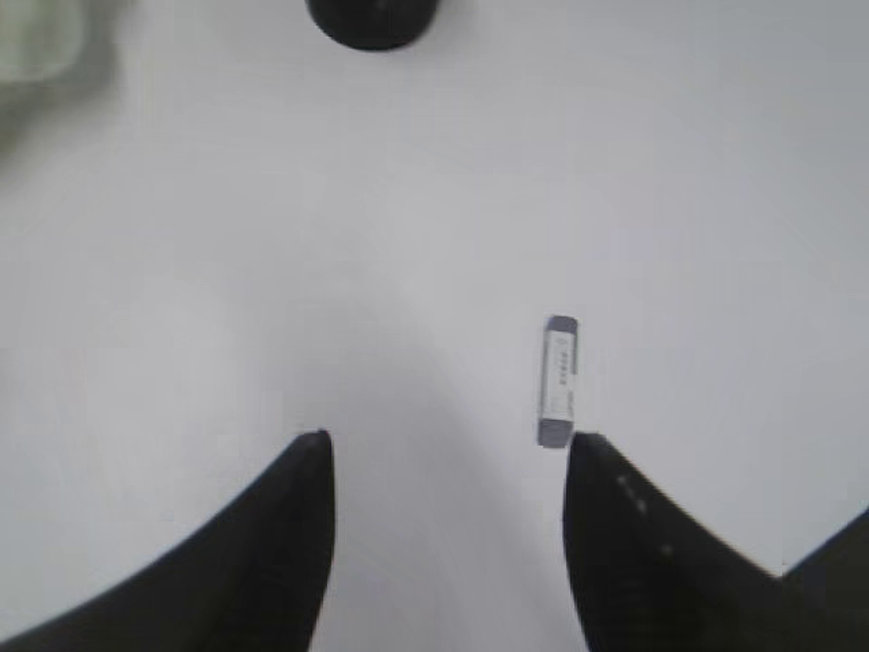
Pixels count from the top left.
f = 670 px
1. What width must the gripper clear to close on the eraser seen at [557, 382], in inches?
0.7
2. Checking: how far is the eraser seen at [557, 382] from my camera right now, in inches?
12.5
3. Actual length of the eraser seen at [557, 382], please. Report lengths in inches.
2.5
